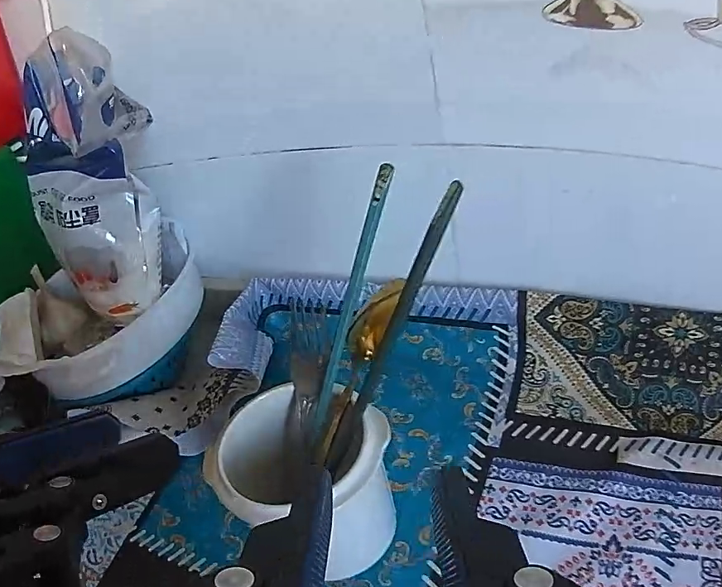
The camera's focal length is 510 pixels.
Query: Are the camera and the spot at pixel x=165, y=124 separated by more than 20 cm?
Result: yep
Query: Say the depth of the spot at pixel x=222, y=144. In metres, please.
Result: 0.396 m
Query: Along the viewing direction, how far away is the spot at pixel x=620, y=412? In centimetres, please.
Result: 32.9 cm
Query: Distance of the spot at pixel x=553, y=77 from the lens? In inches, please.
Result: 10.6 in
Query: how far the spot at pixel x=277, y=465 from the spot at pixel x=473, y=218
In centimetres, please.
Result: 21.1 cm
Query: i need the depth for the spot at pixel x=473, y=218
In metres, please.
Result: 0.353 m
